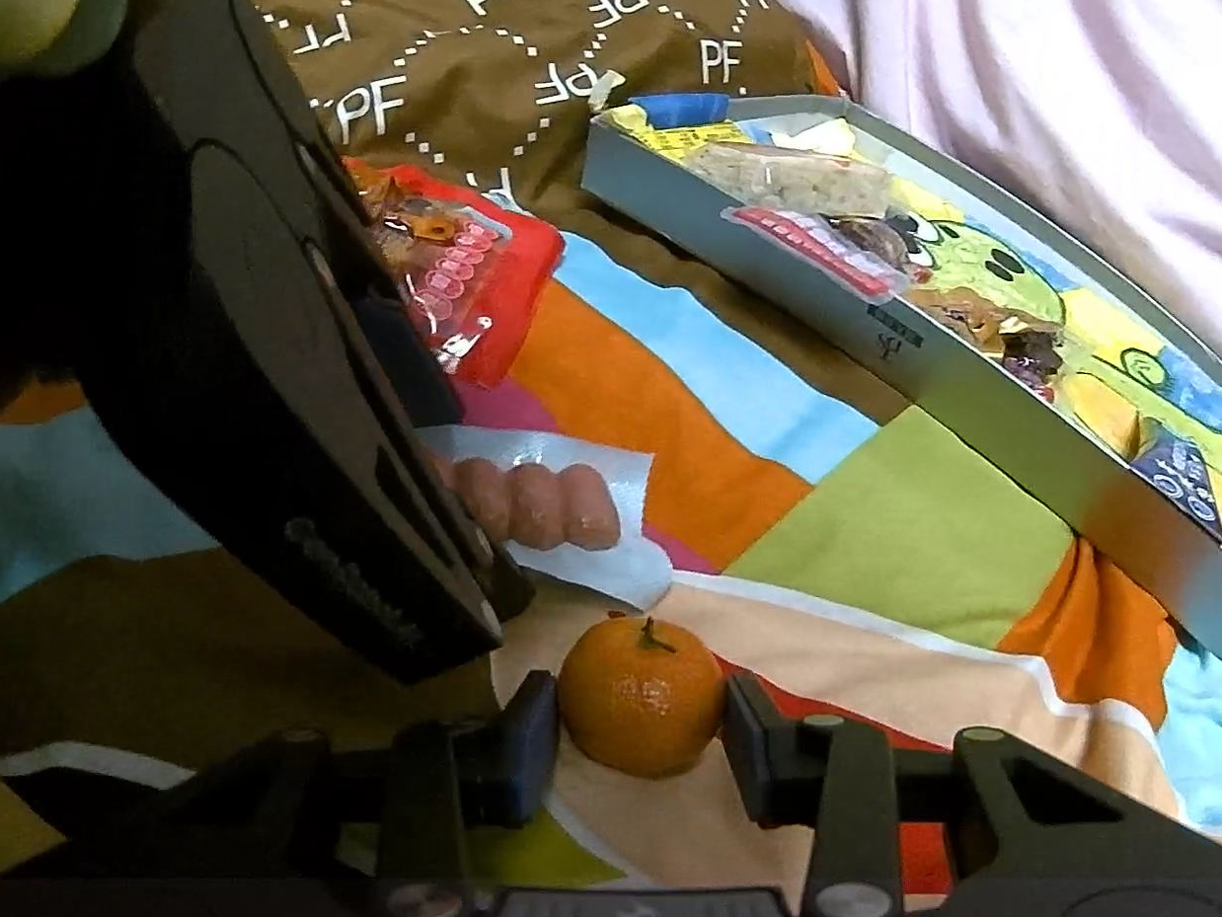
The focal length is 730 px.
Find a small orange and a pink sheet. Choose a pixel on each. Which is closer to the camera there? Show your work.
Small orange: pixel (643, 697), depth: about 13.4 cm
Pink sheet: pixel (1079, 24), depth: about 35.5 cm
Compare the depths: 13.4 < 35.5
Closer to the camera: small orange
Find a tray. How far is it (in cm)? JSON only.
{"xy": [1079, 510], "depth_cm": 22.6}
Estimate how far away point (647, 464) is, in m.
0.224
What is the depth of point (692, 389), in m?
0.240
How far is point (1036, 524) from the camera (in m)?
0.230
